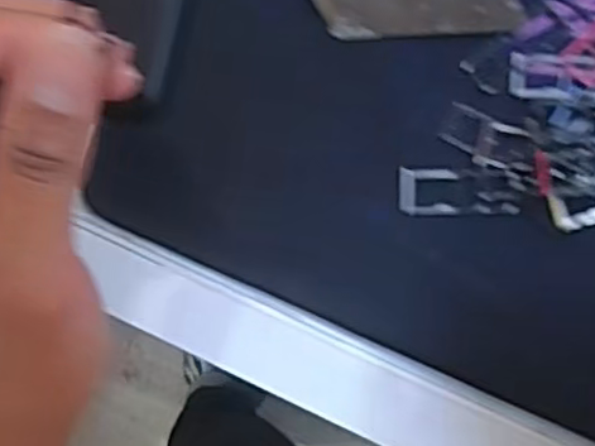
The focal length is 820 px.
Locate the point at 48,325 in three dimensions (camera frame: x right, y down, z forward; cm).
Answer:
(-6.6, 2.7, 21.5)

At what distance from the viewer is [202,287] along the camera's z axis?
30.4cm

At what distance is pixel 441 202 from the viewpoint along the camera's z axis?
29.9 cm

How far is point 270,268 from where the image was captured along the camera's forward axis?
12.20 inches

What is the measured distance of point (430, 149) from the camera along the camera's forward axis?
0.993ft

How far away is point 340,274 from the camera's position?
0.311 m

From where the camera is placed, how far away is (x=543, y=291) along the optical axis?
0.301 m

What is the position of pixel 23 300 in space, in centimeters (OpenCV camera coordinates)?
(-7.1, 2.0, 20.9)

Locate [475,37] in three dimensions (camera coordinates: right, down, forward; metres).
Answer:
(0.064, -0.067, 0.305)

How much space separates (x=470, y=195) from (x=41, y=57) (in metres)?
0.161

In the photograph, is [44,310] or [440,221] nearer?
[44,310]

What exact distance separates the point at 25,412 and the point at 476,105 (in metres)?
0.186

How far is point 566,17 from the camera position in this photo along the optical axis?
0.303 m

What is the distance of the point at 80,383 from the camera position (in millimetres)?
243

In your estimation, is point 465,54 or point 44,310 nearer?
point 44,310

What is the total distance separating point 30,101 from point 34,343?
0.206 feet

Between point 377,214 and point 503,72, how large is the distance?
6.7 centimetres

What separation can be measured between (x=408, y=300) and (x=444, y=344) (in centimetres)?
2.1

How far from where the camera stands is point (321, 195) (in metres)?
0.311

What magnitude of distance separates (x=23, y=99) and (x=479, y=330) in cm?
18.4

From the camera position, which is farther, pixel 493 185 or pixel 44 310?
pixel 493 185
